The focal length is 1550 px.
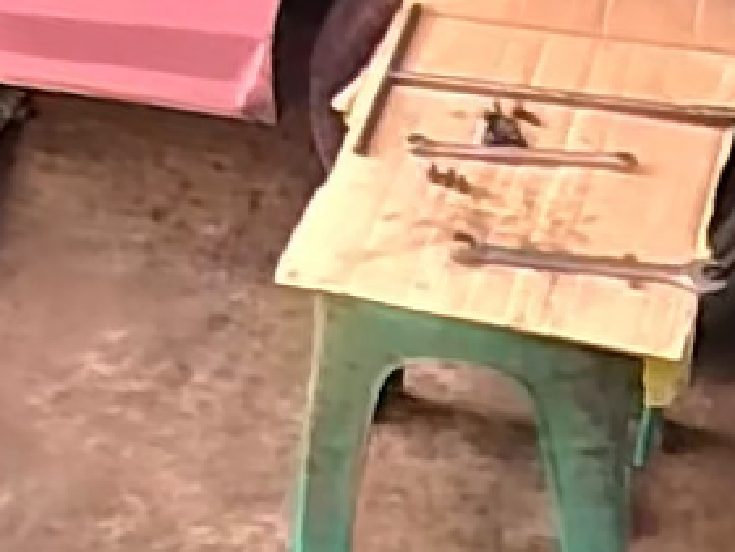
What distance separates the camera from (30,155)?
1935 millimetres

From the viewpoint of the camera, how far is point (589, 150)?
122.9 cm

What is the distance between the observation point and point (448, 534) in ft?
5.056

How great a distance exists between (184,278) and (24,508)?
1.119ft

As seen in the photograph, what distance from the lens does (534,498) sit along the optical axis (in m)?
1.575

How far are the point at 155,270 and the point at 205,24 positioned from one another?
0.403 metres

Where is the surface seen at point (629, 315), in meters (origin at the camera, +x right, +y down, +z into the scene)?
(0.187, 0.028, 1.117)

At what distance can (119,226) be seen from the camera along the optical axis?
72.61 inches

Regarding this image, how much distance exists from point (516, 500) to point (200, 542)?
32.1cm

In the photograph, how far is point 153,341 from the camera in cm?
172.1

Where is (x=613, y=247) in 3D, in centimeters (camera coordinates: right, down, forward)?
(18.2, -2.1, 115.7)

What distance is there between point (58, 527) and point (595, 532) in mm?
566

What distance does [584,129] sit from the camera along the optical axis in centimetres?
124.3

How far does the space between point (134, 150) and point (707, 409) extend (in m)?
0.782

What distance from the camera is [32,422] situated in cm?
165.3

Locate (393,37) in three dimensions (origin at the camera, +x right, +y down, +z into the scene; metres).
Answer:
(0.022, -0.202, 1.324)

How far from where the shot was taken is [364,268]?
116.3cm

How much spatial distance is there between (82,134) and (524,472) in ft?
2.454
